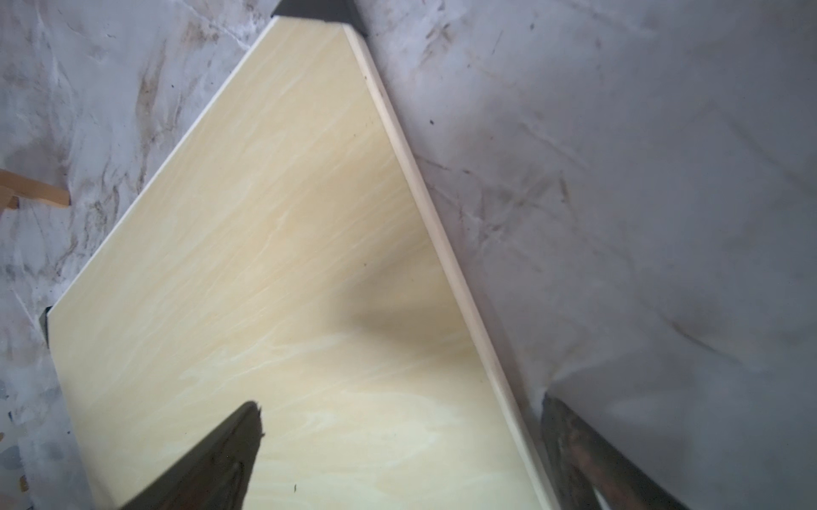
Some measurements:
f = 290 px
| the large pale board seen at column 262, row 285 offset left or right of the gripper | left: 7.1 cm |
| fingertip approach distance the large pale board | 5.8 cm |
| the large pale board vertical displacement from fingertip boresight, wrist camera | up: 1.1 cm |
